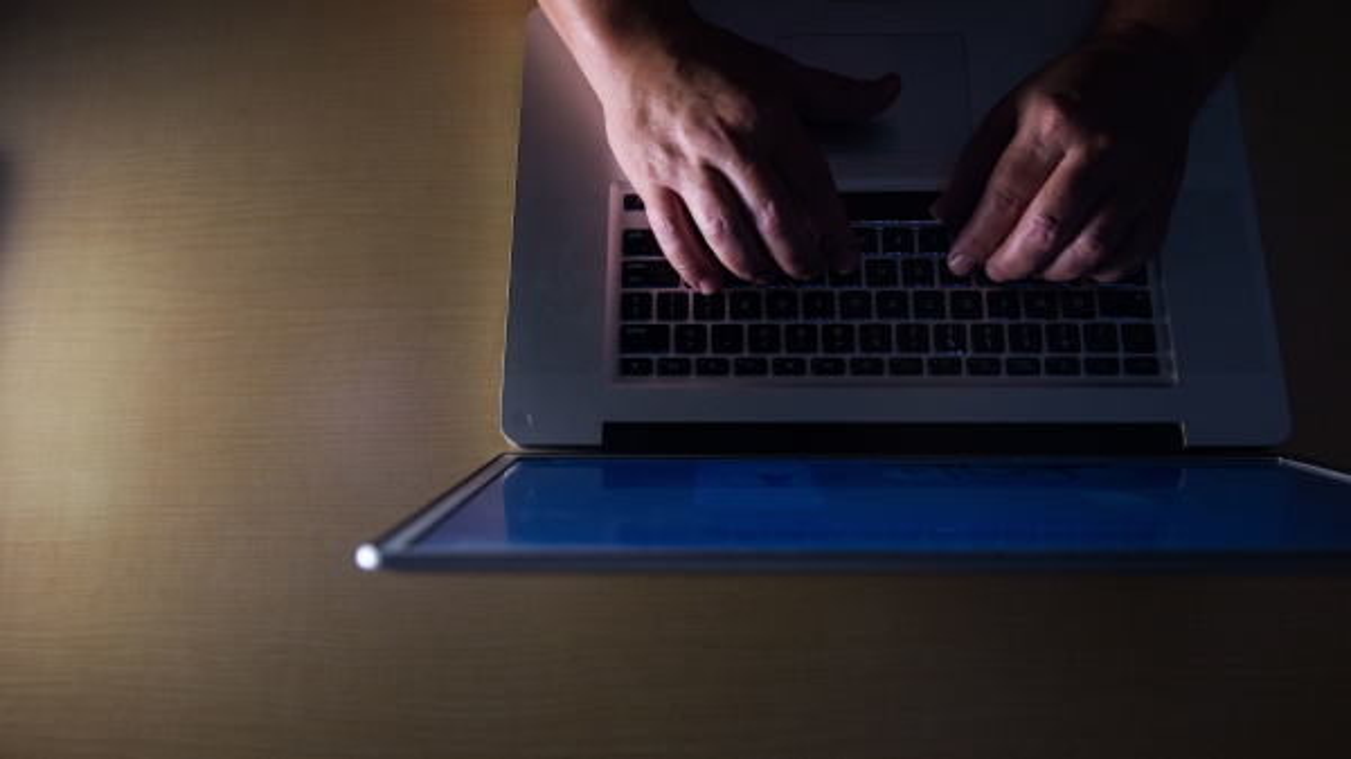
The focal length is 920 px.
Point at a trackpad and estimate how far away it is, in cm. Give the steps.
Location: (917, 100)
Endpoints: (775, 46), (969, 115)
Span in the image = sqrt((969 - 775)**2 + (115 - 46)**2) = 206 px
Real span ~ 10.8 cm
Depth = focal length * real span / span in the image = 920 * 10.8 / 206 = 48.2 cm
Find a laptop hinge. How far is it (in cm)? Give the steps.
Location: (890, 438)
Endpoints: (602, 433), (1178, 438)
Span in the image = sqrt((1178 - 602)**2 + (438 - 433)**2) = 576 px
Real span ~ 27.4 cm
Depth = focal length * real span / span in the image = 920 * 27.4 / 576 = 43.8 cm
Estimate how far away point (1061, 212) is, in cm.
42.4
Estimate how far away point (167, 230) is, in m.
0.504
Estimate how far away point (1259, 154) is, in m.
0.487
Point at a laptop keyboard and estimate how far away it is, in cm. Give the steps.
Location: (881, 318)
Endpoints: (611, 305), (1165, 327)
Span in the image = sqrt((1165 - 611)**2 + (327 - 305)**2) = 554 px
Real span ~ 26.7 cm
Depth = focal length * real span / span in the image = 920 * 26.7 / 554 = 44.3 cm
